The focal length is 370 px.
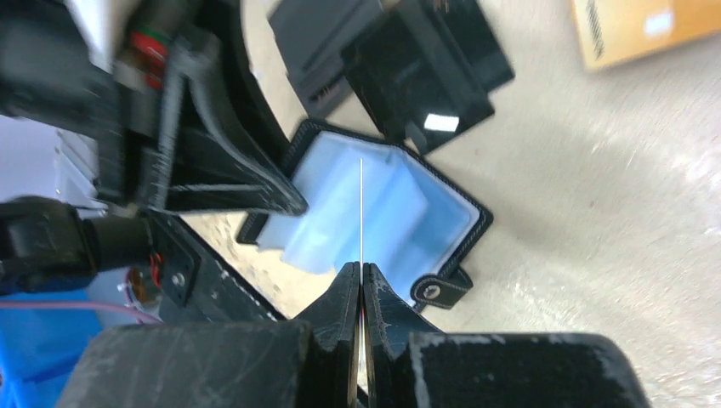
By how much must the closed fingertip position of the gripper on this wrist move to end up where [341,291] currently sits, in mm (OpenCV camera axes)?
(-6, -3, -42)

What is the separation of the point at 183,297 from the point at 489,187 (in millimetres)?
352

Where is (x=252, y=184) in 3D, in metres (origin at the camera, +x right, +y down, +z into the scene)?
(-0.058, -0.012, 0.187)

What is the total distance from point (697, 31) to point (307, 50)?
0.710 ft

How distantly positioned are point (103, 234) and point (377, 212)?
1.039 feet

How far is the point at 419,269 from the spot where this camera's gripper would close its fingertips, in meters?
0.104

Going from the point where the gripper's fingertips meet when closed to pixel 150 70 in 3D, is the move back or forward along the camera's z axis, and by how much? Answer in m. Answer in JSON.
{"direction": "back", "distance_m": 0.024}

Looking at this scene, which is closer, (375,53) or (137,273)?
(375,53)

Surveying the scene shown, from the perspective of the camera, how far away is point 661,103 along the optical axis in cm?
17.4

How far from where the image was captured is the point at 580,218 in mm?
197

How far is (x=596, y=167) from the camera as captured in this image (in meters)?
0.191

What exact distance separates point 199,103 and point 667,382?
0.825ft

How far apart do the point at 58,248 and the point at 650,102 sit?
459 mm

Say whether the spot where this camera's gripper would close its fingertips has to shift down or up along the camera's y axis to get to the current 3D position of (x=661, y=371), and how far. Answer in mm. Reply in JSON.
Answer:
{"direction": "down", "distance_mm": 56}

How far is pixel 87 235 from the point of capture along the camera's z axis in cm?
37.5

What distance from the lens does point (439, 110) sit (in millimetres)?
229

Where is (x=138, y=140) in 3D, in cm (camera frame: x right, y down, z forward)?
(-9.5, -2.8, 15.2)

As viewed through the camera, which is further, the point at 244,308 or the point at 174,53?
the point at 244,308

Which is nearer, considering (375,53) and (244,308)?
(375,53)

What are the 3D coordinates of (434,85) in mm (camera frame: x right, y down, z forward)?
(41, -76, 225)

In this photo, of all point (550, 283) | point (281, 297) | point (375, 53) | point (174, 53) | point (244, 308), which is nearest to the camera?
point (174, 53)

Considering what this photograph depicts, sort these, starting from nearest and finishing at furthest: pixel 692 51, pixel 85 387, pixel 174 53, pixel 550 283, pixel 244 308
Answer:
pixel 85 387 < pixel 174 53 < pixel 692 51 < pixel 550 283 < pixel 244 308

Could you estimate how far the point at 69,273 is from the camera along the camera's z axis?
1.133 ft

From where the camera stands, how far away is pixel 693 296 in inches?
6.86

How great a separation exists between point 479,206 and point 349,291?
13.8 centimetres

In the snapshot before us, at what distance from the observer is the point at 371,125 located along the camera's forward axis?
0.264 m

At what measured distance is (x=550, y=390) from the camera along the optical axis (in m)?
0.030
